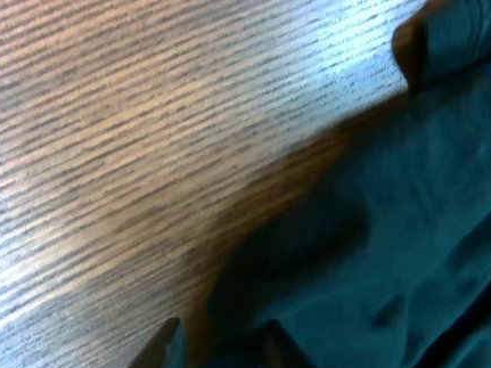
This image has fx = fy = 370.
sideways move to the dark fabric at (416, 274): Right by 68 mm.
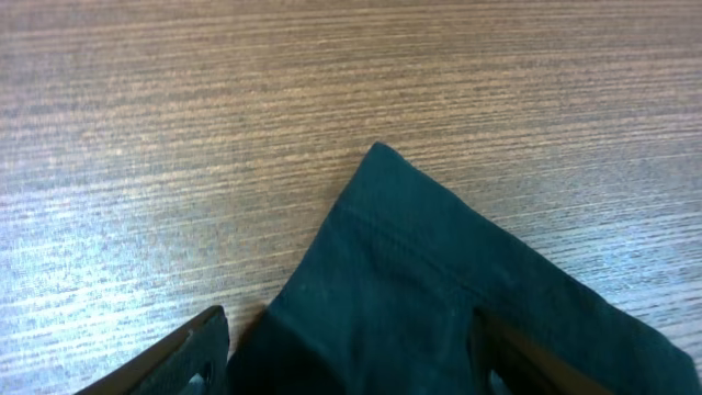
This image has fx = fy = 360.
sideways move to the dark fabric at (410, 262): Right by 20 mm.
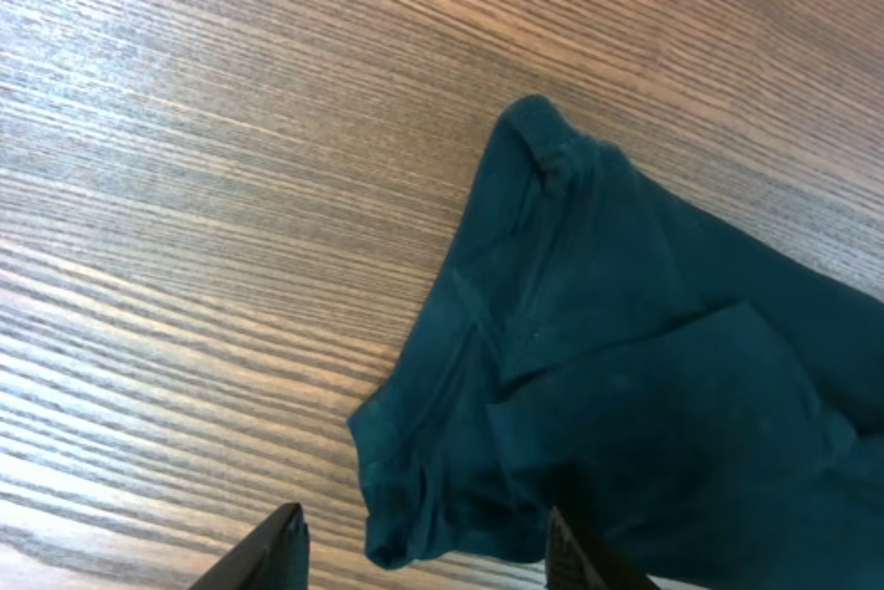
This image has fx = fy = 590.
sideways move to the dark fabric at (650, 381): Right by 95 mm.
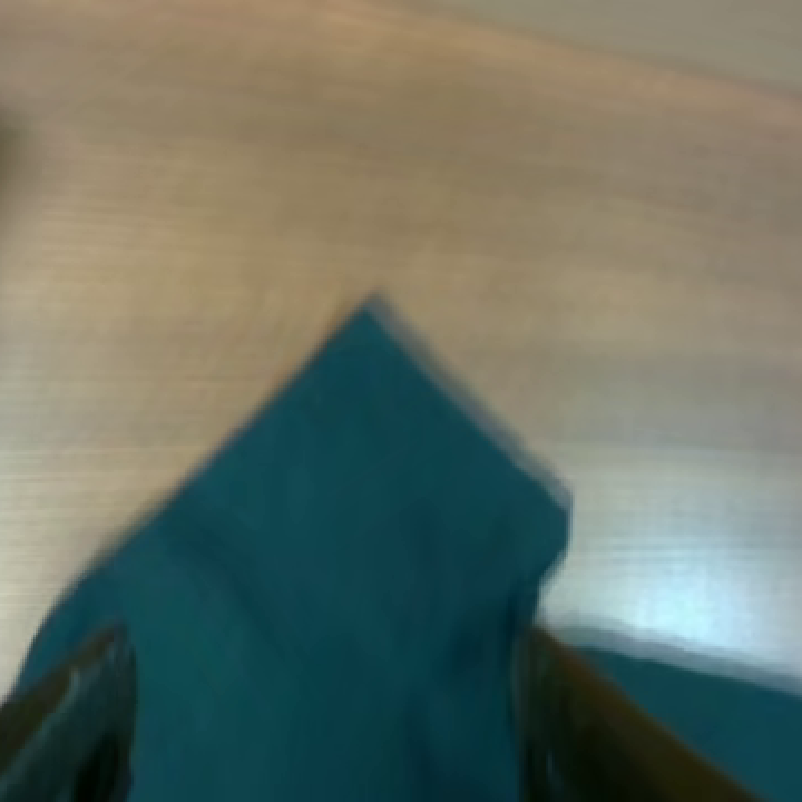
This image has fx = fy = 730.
sideways move to the dark fabric at (319, 587): Left by 3 mm.
